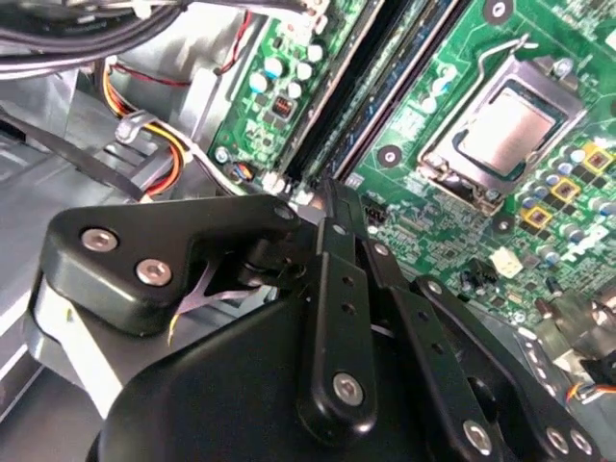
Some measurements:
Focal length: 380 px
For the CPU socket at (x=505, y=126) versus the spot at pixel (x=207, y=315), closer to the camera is the CPU socket at (x=505, y=126).
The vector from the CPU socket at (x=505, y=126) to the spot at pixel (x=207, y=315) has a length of 21.4 cm.
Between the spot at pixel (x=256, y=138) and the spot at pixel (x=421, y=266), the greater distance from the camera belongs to the spot at pixel (x=421, y=266).
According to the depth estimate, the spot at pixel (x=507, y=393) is 9.3 cm from the camera.
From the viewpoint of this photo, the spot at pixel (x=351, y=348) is 7.4 cm away.
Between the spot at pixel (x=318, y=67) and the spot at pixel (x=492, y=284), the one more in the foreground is the spot at pixel (x=318, y=67).
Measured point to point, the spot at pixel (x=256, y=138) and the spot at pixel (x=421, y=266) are 12.0 cm apart.
